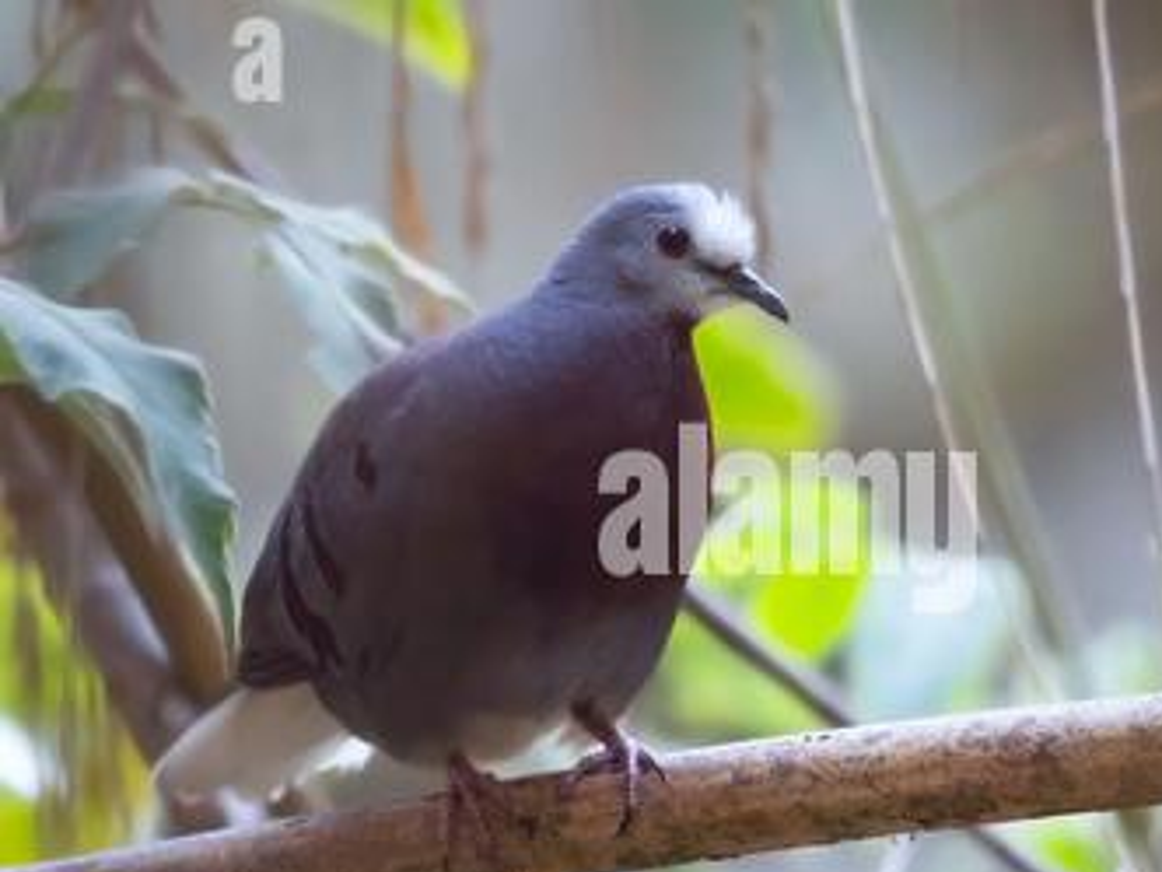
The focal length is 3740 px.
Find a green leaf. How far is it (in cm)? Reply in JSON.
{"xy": [288, 243], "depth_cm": 75.9}
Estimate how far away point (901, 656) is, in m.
0.915
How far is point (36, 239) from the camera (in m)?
0.760
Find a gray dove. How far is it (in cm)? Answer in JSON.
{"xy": [488, 527], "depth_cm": 75.9}
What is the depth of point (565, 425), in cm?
76.2
